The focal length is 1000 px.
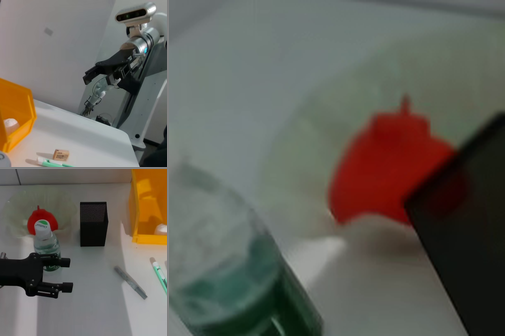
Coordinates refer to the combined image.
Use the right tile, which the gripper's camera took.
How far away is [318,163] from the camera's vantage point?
26.40 inches

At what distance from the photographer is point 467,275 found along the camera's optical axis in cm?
46.2

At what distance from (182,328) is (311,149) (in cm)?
14.3

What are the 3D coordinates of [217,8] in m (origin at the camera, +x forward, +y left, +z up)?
(1.074, 0.127, 0.170)

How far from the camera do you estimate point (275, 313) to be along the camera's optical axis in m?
0.50

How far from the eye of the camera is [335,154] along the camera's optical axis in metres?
0.68

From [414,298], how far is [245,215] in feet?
0.42

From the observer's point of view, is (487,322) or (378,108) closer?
(487,322)

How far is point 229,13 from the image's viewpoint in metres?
1.05

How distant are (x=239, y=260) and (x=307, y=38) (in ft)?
1.52

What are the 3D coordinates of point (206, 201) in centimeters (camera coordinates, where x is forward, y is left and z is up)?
(48.1, 6.2, -1.6)

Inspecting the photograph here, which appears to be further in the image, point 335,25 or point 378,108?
point 335,25

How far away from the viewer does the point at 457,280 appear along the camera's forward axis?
47.5 cm

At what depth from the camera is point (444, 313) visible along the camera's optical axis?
1.804 ft

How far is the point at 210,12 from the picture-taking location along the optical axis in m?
1.07

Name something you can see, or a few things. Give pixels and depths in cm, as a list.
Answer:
- bottle [221, 287]: 48.5 cm

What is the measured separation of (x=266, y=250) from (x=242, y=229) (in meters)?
0.02

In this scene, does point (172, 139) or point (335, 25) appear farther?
point (335, 25)
